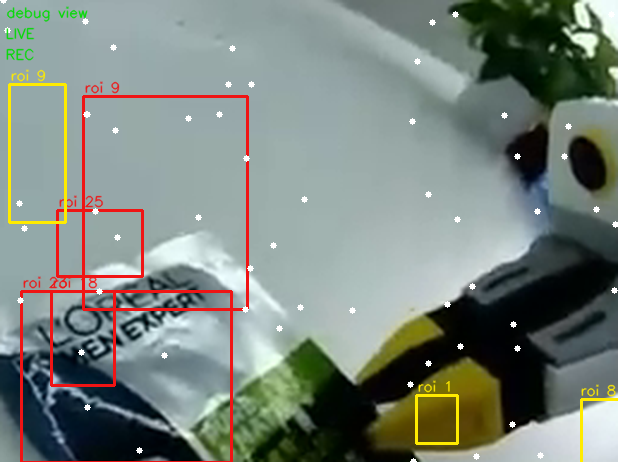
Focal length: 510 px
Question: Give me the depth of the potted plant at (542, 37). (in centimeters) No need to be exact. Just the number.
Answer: 78

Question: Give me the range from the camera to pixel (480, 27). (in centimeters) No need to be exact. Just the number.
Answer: 82

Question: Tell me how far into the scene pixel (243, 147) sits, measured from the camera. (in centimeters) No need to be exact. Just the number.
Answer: 30

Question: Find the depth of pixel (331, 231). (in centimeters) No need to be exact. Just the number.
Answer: 28

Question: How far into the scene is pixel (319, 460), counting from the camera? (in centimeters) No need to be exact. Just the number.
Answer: 16

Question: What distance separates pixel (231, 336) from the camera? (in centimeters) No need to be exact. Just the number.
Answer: 18

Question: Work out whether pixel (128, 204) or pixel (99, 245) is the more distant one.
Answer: pixel (128, 204)

